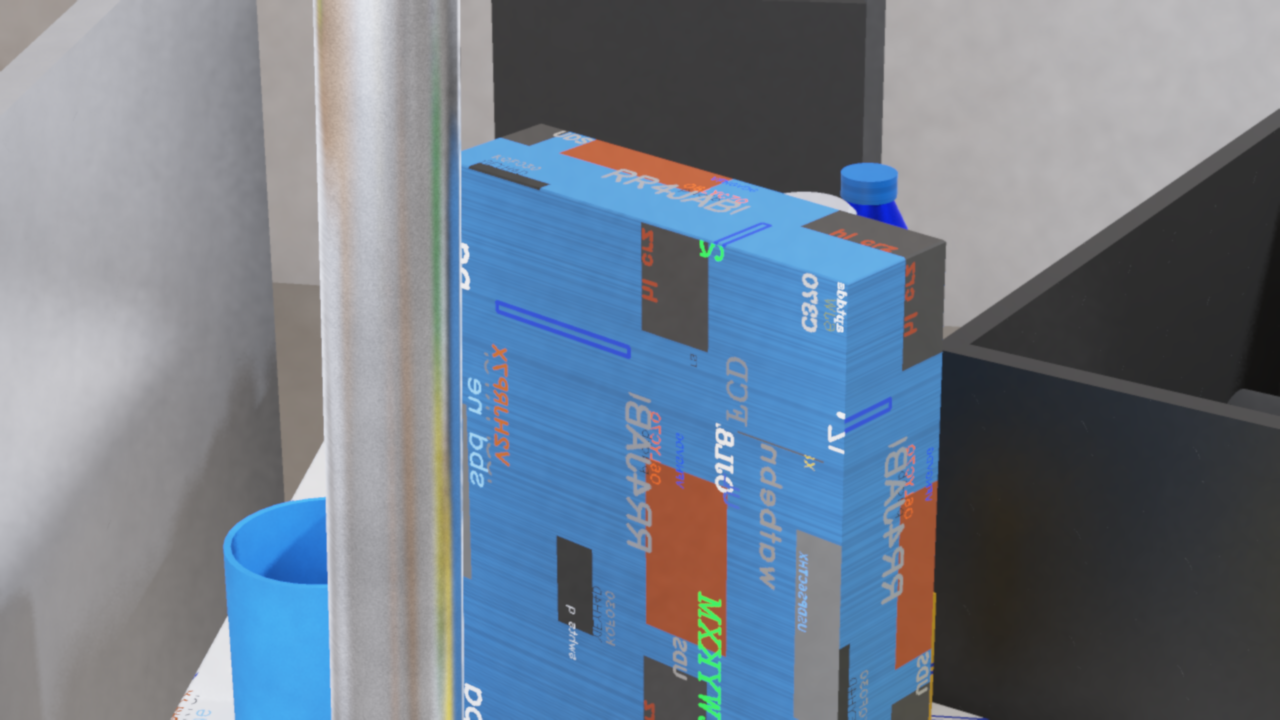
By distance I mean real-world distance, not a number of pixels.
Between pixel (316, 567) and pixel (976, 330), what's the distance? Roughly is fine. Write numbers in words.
one foot
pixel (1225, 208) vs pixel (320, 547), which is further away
pixel (1225, 208)
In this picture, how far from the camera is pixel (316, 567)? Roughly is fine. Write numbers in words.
four feet
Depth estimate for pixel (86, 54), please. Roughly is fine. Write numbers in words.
five feet
